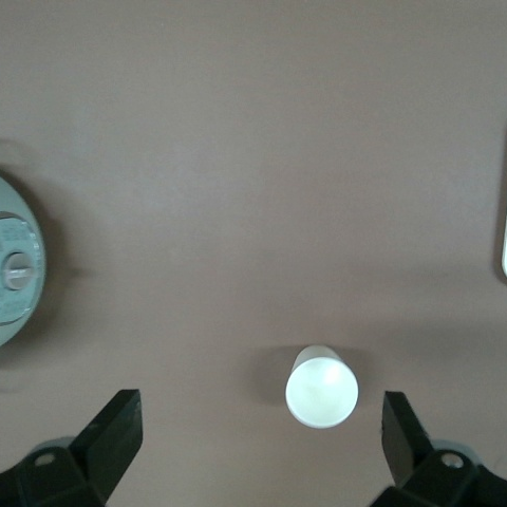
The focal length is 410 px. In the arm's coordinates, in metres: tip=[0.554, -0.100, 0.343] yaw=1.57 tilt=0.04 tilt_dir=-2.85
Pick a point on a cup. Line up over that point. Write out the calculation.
Cup: pixel (322, 390)
Spot straight below the gripper: (283, 294)
Error right in the image ≈ 0.042 m
Error up in the image ≈ -0.090 m
Image right, in the arm's axes = (cos(yaw), sin(yaw)) = (cos(1.57), sin(1.57)) = (0.001, 1.000)
Image up, in the arm's axes = (-sin(yaw), cos(yaw)) = (-1.000, 0.001)
Move = error right * image right + error up * image up = 0.042 * (0.001, 1.000) + (-0.090) * (-1.000, 0.001) = (0.090, 0.042) m
Goal = tip + move = (0.554, -0.100) + (0.090, 0.042) = (0.644, -0.058) m
Distance to move = sqrt(0.090^2 + 0.042^2) = 0.099 m
Lined up to begin with (within 0.02 m)? 0.099 >= 0.02, so no
